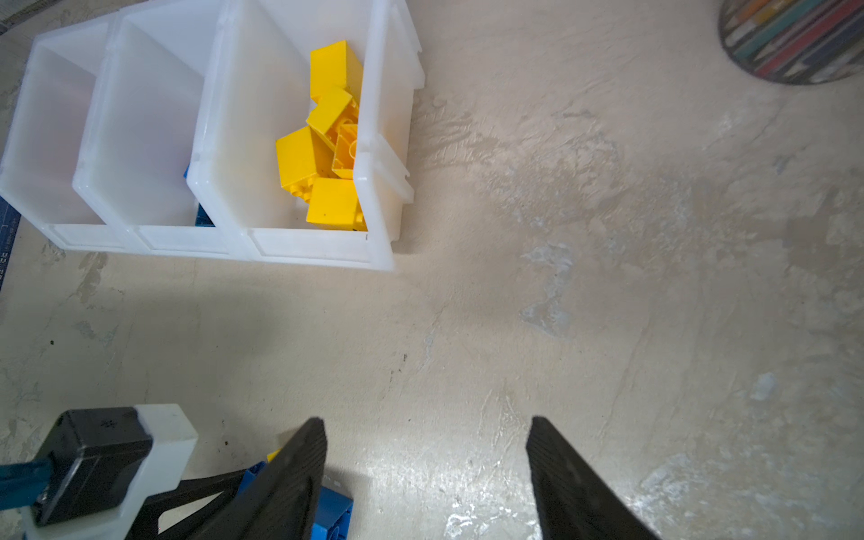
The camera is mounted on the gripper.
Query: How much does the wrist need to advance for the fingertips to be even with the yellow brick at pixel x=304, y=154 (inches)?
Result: 7
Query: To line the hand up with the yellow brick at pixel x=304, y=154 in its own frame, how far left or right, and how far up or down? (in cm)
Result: left 9; up 5
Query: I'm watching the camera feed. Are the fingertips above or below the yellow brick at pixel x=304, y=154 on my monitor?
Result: below
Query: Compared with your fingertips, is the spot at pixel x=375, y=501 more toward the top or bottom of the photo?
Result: bottom
